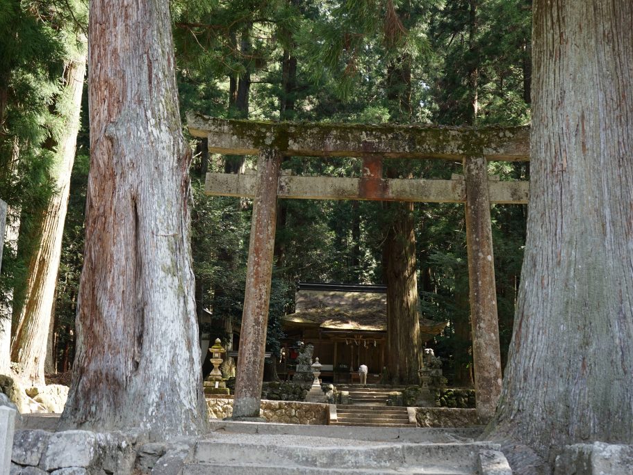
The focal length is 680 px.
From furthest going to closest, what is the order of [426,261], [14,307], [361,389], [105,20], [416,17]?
1. [426,261]
2. [416,17]
3. [361,389]
4. [14,307]
5. [105,20]

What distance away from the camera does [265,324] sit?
9.20 m

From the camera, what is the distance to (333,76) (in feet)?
34.2

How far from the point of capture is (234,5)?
997 centimetres

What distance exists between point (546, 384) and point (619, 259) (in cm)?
116

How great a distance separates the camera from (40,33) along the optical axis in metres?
8.56

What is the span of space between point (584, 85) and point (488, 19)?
45.7ft

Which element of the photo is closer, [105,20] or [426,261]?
[105,20]

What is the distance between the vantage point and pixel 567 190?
18.9ft

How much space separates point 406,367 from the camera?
16676 mm

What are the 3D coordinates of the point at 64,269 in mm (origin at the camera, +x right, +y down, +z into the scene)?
(-6642, 844, 17771)

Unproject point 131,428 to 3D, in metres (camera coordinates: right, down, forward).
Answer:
(-1.42, 1.46, 5.16)

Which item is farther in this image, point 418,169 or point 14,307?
point 418,169

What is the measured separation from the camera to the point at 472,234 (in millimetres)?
9801

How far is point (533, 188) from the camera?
20.0 ft

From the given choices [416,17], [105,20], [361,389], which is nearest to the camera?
[105,20]

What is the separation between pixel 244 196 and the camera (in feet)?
32.2

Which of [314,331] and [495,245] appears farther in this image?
[314,331]

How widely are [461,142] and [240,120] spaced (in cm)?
328

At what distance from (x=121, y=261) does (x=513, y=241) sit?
13015 millimetres

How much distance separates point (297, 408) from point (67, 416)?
701 cm

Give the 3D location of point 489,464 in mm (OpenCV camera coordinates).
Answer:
(1212, 1592, 4741)

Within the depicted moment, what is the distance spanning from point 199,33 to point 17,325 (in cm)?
577
